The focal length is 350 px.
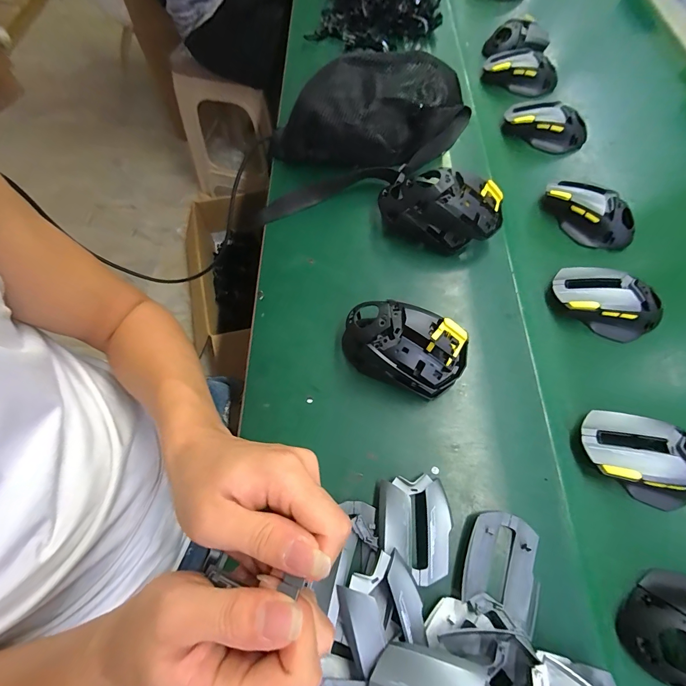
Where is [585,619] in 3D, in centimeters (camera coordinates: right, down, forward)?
(20.4, 23.3, 29.2)

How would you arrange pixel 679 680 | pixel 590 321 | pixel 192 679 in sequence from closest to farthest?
1. pixel 192 679
2. pixel 679 680
3. pixel 590 321

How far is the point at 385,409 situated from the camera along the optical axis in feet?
1.137

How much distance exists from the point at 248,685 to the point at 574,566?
0.288 m

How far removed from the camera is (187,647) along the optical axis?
6.23 inches

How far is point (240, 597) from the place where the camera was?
161 millimetres

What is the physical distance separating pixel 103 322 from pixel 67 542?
185mm

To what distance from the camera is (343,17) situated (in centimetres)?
60.6

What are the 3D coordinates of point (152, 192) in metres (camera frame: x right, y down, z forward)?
(-0.735, -0.582, 1.339)

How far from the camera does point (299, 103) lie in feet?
1.379

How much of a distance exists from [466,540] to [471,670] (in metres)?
0.085

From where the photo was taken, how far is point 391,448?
13.10 inches

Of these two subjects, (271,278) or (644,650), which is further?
(271,278)

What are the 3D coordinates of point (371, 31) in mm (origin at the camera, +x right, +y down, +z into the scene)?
(48, -530, 591)

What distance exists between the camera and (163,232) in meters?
1.276

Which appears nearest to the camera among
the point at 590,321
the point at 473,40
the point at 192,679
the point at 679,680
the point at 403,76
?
the point at 192,679

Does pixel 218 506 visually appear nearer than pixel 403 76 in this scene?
Yes

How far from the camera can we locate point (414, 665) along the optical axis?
235 millimetres

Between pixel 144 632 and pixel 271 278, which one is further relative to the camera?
pixel 271 278

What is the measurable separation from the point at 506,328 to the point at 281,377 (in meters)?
0.253

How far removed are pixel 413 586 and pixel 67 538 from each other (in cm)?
27.4

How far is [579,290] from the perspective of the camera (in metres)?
0.373

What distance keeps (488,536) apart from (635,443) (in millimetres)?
157
